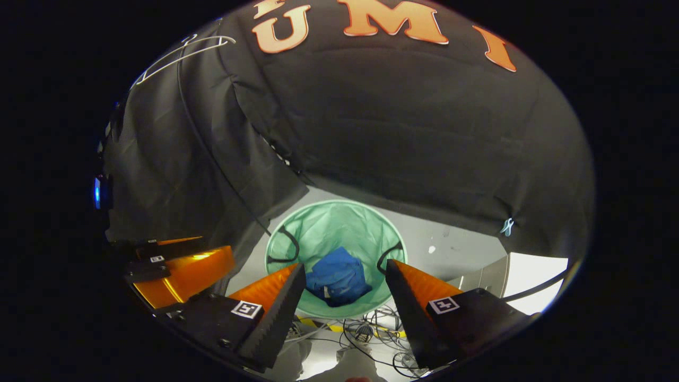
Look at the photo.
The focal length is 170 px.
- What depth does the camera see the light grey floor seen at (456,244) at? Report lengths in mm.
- The camera is 908 millimeters from the light grey floor seen at (456,244).
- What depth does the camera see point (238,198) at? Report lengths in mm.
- The camera is 897 millimeters from point (238,198).
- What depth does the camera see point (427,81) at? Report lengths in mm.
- The camera is 386 millimeters from point (427,81).
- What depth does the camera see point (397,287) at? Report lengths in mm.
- The camera is 120 millimeters from point (397,287).
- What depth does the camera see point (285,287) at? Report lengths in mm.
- The camera is 110 millimeters from point (285,287).
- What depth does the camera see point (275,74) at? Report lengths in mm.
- The camera is 543 millimeters from point (275,74).
